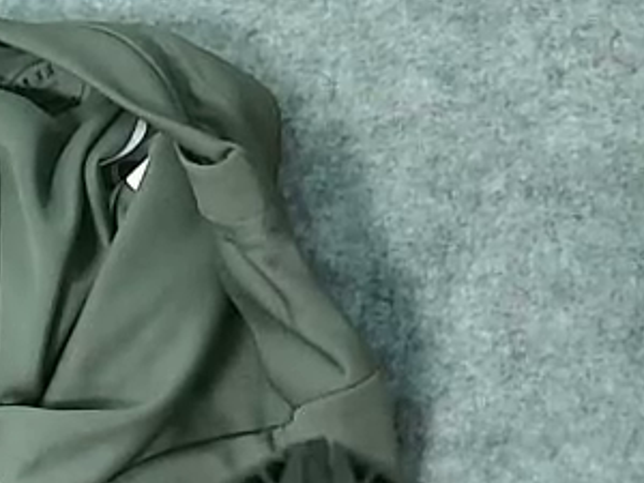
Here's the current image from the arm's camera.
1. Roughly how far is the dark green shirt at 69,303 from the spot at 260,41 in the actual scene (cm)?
11.0 centimeters
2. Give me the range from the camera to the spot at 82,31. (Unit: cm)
30.8 centimeters
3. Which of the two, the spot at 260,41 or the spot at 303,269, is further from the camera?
the spot at 260,41
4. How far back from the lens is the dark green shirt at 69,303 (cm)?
29.3 centimeters
